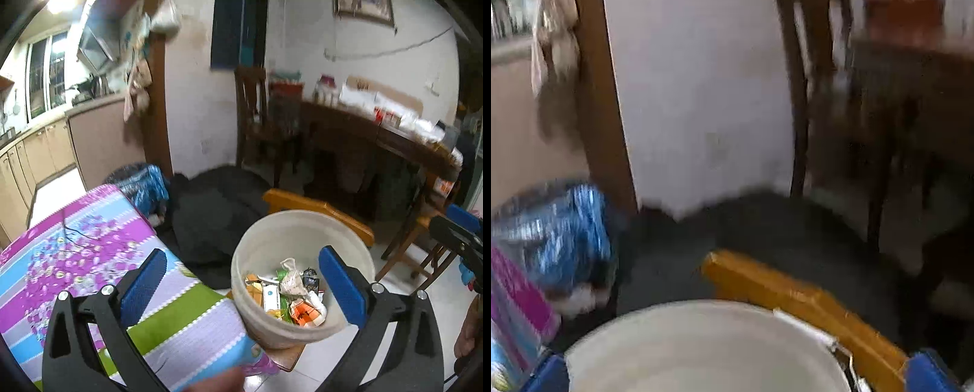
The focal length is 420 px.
Operator: distance from camera to the spot at pixel [637, 53]?
Robot: About 1.151 m from the camera.
Operator: Quick one: the spot at pixel [831, 206] nearer the lens than the spot at pixel [578, 1]?
Robot: no
Operator: Report the point-to-point distance between the spot at pixel [814, 267] and the spot at pixel [637, 53].
Robot: I get 0.766 m.
Operator: distance from camera to the spot at pixel [806, 107]?
Robot: It's roughly 1.520 m from the lens.
Operator: Tell me the distance from the camera to the spot at pixel [572, 245].
Robot: Looks like 1.045 m.
Operator: Which is the closer of the two, the spot at pixel [814, 267] or the spot at pixel [816, 171]?
Robot: That's the spot at pixel [814, 267].
